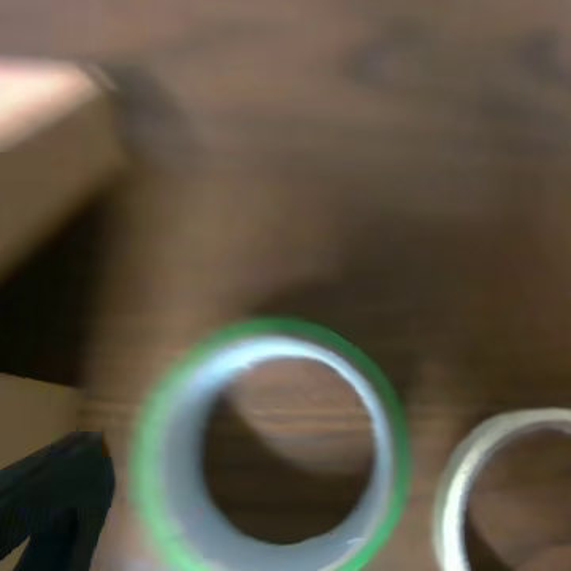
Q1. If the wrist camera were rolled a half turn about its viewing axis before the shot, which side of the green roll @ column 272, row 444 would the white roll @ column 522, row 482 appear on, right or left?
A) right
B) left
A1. B

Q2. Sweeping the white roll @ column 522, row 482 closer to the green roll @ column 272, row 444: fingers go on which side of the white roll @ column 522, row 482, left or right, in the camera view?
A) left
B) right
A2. B

